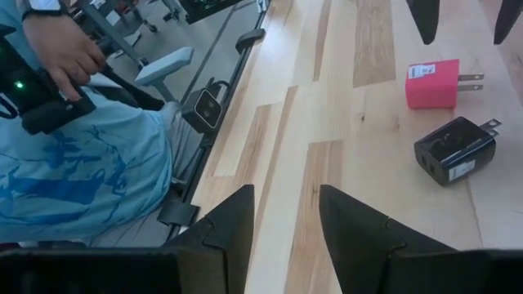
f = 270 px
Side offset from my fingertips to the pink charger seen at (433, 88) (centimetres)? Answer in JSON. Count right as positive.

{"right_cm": 13.6}

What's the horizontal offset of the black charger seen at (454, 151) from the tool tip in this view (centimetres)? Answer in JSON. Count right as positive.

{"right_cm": 12.3}

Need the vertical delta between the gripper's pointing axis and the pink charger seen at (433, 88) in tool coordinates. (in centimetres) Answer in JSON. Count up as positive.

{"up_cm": 2.5}

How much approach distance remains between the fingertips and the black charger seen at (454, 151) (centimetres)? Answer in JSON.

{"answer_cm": 7.5}

